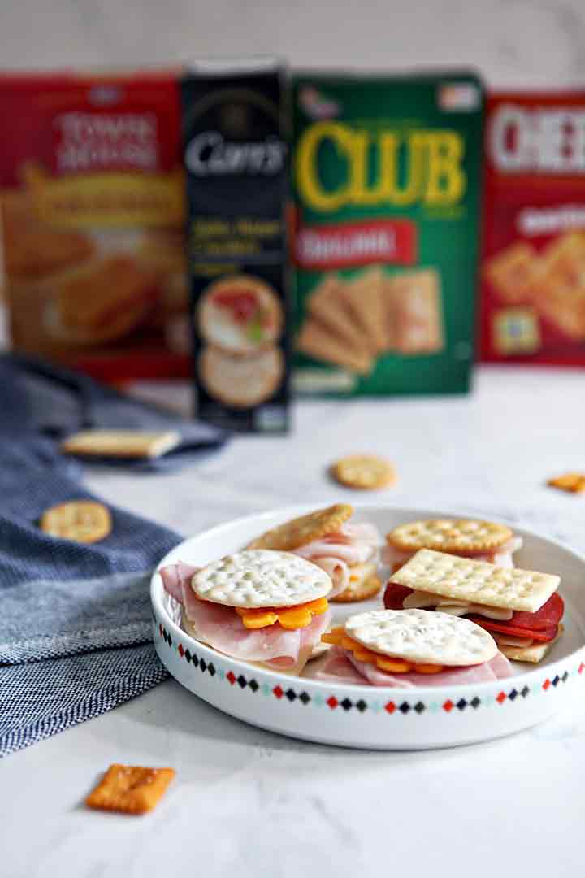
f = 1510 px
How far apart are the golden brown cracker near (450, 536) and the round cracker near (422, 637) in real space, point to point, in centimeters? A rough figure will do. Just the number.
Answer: 11
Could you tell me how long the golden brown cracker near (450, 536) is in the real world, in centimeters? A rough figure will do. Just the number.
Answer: 5
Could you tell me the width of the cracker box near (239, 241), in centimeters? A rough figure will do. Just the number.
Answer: 6
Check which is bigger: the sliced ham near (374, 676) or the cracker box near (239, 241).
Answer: cracker box
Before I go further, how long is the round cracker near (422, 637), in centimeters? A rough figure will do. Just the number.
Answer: 6
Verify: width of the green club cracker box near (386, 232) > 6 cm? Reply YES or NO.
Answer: YES
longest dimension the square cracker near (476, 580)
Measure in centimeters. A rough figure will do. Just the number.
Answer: 6
